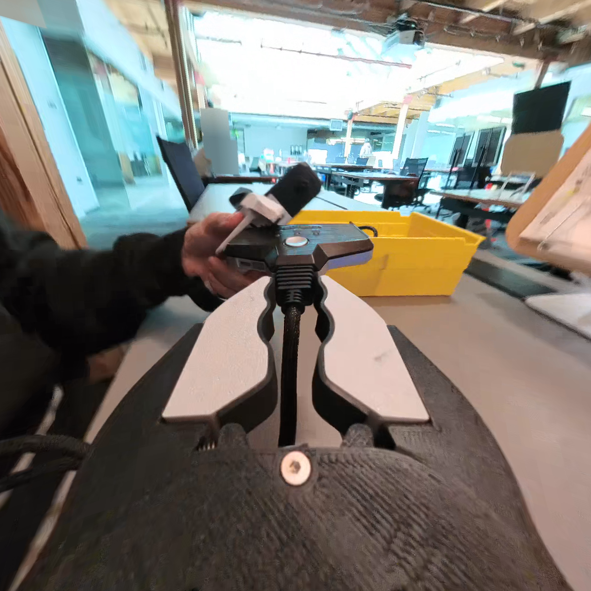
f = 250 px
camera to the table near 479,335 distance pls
0.32 m
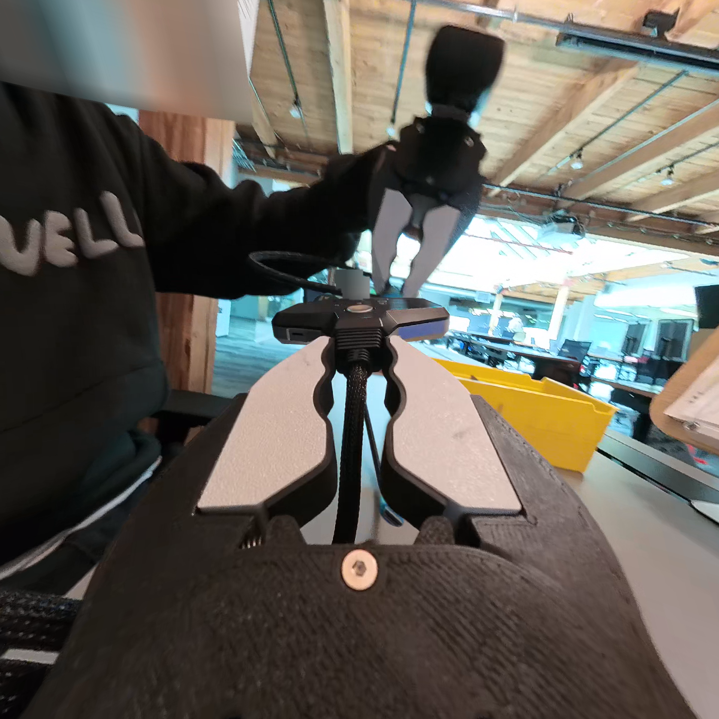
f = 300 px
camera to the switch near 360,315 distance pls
0.15 m
